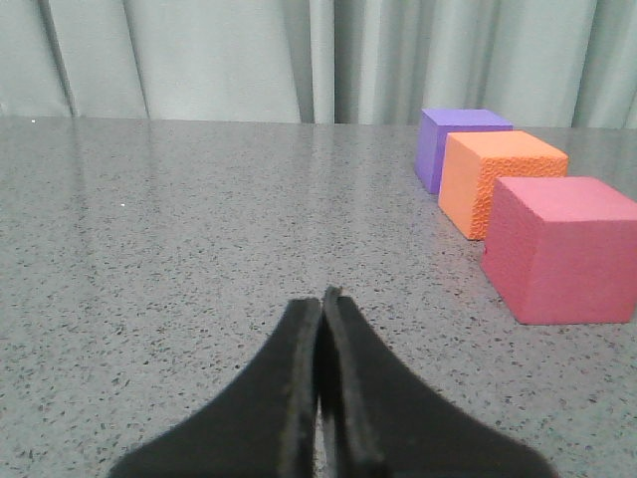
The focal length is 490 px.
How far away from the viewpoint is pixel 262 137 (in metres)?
0.565

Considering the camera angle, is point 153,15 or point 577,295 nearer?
point 577,295

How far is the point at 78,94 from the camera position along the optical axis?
61.6 cm

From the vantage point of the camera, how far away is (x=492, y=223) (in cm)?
28.3

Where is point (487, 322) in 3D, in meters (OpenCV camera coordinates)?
(0.086, 0.054, 0.251)

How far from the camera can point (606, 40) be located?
23.94 inches

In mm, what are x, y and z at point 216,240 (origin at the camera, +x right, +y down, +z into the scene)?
(-70, 16, 331)

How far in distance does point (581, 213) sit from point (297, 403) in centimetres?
20.7

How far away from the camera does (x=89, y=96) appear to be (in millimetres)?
617

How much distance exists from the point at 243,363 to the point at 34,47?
550mm

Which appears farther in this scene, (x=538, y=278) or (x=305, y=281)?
(x=305, y=281)

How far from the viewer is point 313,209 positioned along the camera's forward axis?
38.0cm

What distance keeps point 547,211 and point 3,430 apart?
0.249 m

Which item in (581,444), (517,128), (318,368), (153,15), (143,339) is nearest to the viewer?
(318,368)

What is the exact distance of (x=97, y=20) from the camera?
0.573 meters

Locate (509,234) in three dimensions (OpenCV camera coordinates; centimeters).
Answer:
(10.1, 0.9, 26.1)

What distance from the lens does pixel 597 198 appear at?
252 millimetres

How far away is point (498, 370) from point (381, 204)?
191 mm

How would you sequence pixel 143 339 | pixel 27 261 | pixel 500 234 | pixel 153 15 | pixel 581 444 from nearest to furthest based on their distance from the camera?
pixel 581 444 < pixel 143 339 < pixel 500 234 < pixel 27 261 < pixel 153 15

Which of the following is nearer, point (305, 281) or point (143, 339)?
point (143, 339)

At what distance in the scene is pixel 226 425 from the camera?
66 mm

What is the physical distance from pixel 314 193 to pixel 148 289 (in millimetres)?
174

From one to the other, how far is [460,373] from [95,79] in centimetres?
56.9
